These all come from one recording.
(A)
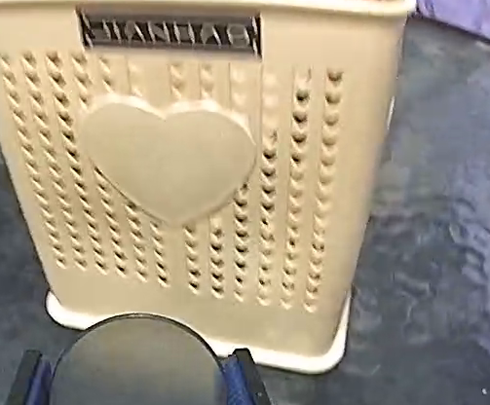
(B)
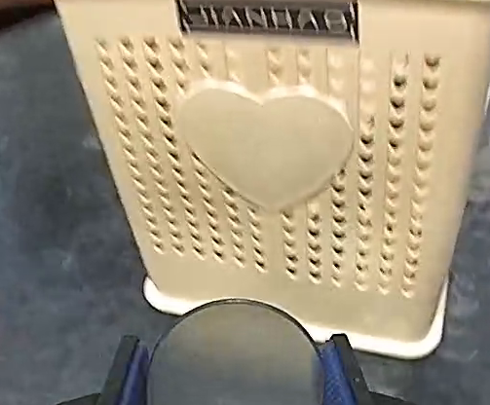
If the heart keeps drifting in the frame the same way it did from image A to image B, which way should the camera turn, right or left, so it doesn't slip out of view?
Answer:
right
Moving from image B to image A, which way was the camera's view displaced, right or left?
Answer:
right
